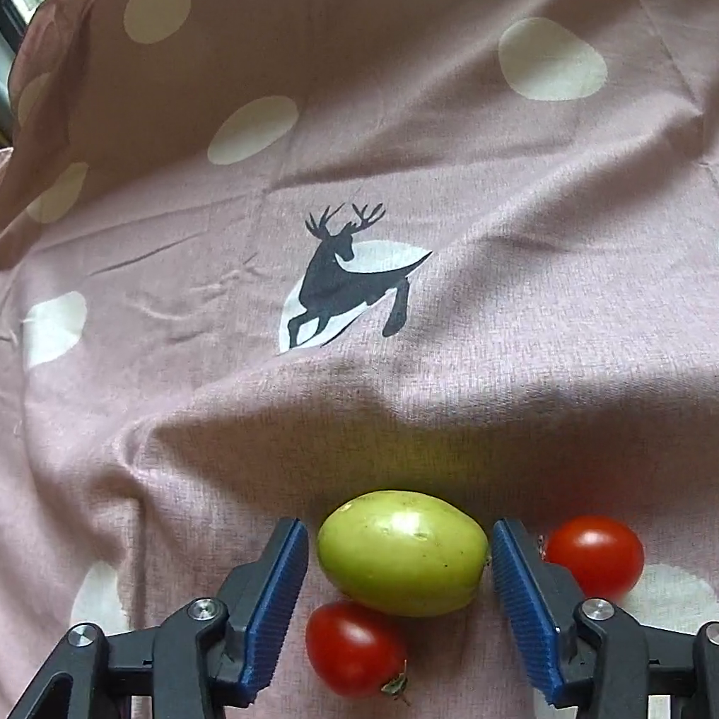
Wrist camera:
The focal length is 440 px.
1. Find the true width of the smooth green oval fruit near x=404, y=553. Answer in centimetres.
4.2 centimetres.
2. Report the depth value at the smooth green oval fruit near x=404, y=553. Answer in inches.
3.9 inches.
